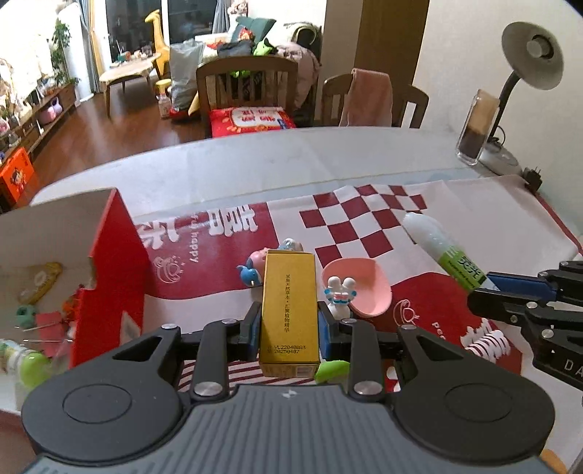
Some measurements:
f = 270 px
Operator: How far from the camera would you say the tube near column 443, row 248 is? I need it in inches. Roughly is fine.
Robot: Approximately 6 inches.
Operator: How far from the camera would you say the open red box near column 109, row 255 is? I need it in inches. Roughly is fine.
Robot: Approximately 8 inches.
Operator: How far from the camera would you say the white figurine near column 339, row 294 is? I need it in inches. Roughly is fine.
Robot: Approximately 9 inches.
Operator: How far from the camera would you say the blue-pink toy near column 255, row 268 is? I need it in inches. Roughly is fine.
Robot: Approximately 10 inches.
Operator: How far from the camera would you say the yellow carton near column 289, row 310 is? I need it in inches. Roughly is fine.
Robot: Approximately 5 inches.
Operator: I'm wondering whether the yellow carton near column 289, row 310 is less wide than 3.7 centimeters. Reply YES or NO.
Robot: YES.
